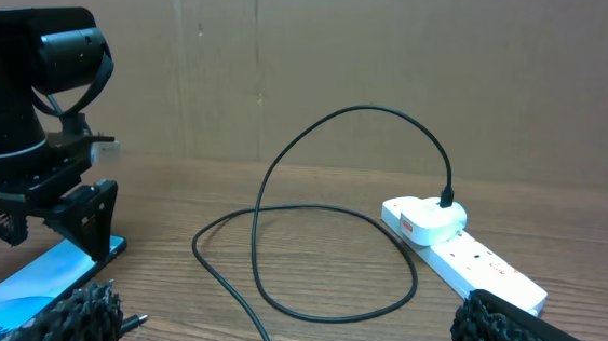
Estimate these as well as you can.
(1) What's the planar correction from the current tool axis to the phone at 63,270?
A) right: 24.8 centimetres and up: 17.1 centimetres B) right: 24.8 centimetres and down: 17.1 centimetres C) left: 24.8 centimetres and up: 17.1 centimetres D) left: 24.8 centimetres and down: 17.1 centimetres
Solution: D) left: 24.8 centimetres and down: 17.1 centimetres
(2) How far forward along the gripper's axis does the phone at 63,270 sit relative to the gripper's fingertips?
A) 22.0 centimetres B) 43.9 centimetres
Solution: A) 22.0 centimetres
